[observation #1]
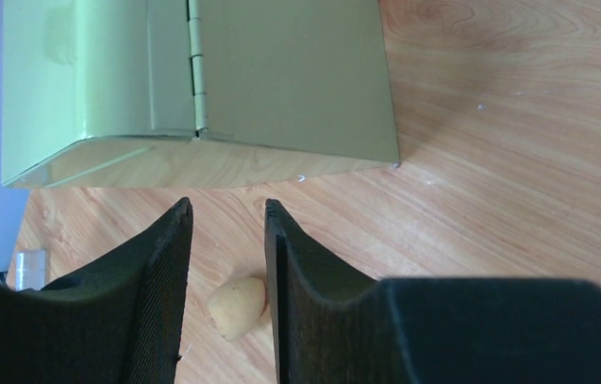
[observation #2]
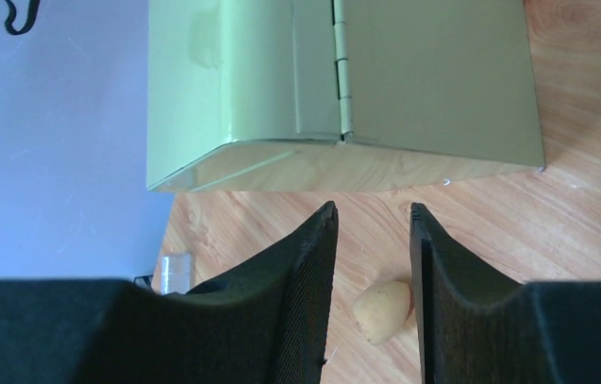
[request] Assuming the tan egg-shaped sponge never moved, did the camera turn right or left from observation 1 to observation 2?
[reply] Left.
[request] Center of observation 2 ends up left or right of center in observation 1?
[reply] Left.
